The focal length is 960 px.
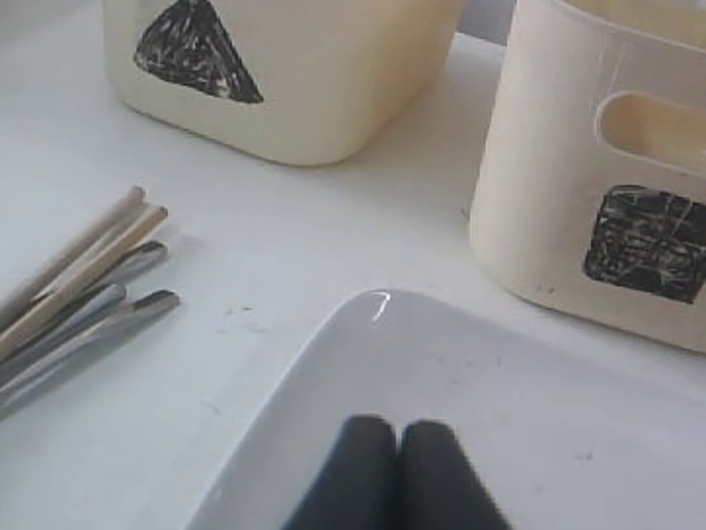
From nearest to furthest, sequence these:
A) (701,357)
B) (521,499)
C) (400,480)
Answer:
(400,480) < (521,499) < (701,357)

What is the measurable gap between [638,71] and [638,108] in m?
0.059

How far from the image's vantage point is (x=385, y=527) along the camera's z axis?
0.092m

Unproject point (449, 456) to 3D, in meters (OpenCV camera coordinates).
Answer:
(0.010, 0.020, 0.102)

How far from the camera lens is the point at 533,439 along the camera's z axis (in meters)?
0.381

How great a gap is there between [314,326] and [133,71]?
0.647 feet

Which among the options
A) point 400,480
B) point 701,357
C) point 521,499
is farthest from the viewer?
point 701,357

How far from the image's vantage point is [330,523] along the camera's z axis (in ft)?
0.299

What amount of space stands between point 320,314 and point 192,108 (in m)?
0.161

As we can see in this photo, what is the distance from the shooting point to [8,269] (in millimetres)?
419

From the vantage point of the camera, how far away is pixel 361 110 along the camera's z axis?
521mm

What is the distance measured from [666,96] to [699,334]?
12.7cm

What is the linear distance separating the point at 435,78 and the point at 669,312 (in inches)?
11.37

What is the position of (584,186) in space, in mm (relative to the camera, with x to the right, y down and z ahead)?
(99, -34, 406)

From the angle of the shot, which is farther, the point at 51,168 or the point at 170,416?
the point at 51,168

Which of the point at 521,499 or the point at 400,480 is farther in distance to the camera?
the point at 521,499

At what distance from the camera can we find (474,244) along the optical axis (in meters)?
0.478

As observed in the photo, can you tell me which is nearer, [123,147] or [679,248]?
[679,248]

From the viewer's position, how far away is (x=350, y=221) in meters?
0.494

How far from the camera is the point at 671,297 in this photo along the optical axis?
1.409ft

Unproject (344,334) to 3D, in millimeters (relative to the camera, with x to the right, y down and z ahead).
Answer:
(-4, 29, 404)

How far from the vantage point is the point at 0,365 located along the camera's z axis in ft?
1.188

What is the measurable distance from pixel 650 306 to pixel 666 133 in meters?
0.080
